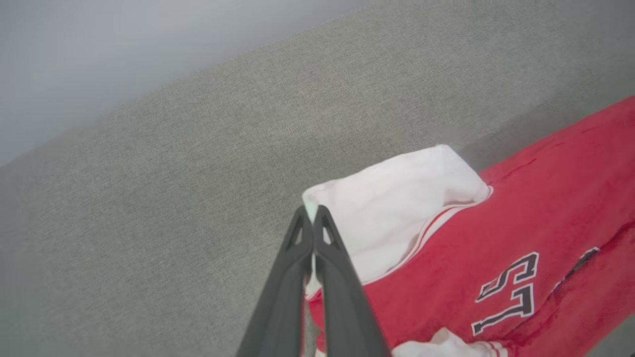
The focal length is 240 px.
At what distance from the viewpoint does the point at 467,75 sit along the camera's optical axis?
0.833 feet

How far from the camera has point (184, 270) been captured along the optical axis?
8.15 inches

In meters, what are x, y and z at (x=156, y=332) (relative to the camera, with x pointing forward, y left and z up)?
(0.199, 0.134, -0.136)

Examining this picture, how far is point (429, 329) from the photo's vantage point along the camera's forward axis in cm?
19.6

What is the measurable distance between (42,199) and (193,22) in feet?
0.843

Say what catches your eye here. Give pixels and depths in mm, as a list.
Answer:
- garment [521,238]: 218 mm

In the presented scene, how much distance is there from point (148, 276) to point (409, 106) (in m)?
0.286

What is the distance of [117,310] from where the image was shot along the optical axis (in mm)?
201

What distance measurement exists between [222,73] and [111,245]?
0.634 feet

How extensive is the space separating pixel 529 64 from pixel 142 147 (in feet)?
1.370

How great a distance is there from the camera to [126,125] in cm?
23.8

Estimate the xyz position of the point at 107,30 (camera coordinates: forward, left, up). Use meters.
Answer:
(0.269, 0.240, 0.162)

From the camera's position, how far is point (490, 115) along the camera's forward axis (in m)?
0.243

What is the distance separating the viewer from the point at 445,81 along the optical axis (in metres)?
0.251

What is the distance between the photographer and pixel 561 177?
0.759 feet
